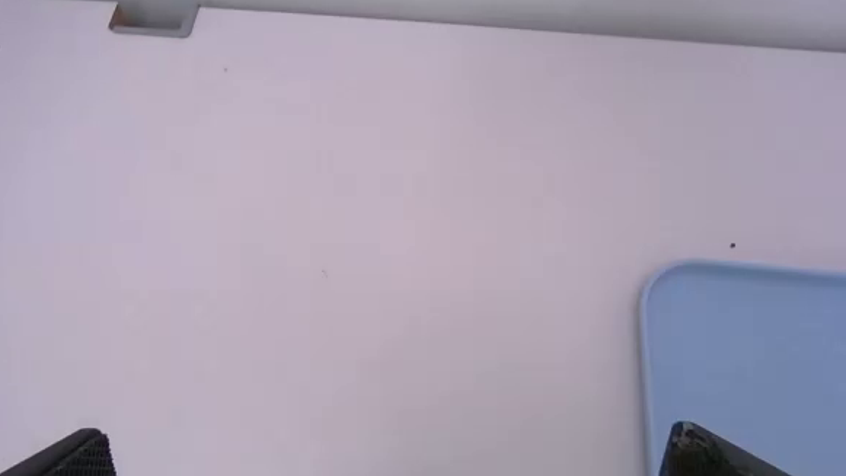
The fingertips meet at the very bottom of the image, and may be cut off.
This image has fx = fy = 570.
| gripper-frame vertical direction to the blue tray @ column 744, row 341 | down |
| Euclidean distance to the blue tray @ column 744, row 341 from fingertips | 12.1 inches |
